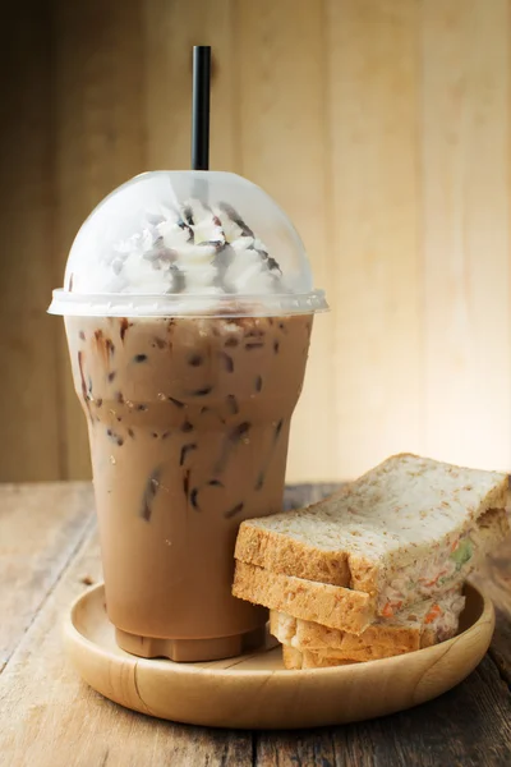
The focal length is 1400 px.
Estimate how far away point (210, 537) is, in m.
0.52
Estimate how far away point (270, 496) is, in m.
0.54
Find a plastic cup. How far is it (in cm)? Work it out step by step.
Location: (184, 394)
Endpoints: (176, 658), (192, 171)
Apparent size = √((192 − 176)² + (658 − 171)²) = 487 px
Actual size ≈ 18.1 cm
Distance = focal length × actual size / apparent size = 1400 × 18.1 / 487 = 52.0 cm
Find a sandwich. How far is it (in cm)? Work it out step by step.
Location: (374, 635)
Endpoints: (280, 641), (456, 620)
Apparent size = √((456 − 280)² + (641 − 620)²) = 177 px
Actual size ≈ 6.3 cm
Distance = focal length × actual size / apparent size = 1400 × 6.3 / 177 = 49.8 cm
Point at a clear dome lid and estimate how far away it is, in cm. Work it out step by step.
Location: (187, 252)
Endpoints: (69, 255), (304, 252)
Apparent size = √((304 − 69)² + (255 − 252)²) = 235 px
Actual size ≈ 8.7 cm
Distance = focal length × actual size / apparent size = 1400 × 8.7 / 235 = 51.8 cm
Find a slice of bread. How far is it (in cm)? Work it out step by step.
Location: (376, 526)
Endpoints: (238, 559), (506, 487)
Apparent size = √((506 − 238)² + (559 − 487)²) = 278 px
Actual size ≈ 10.4 cm
Distance = focal length × actual size / apparent size = 1400 × 10.4 / 278 = 52.4 cm
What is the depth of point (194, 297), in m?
0.50
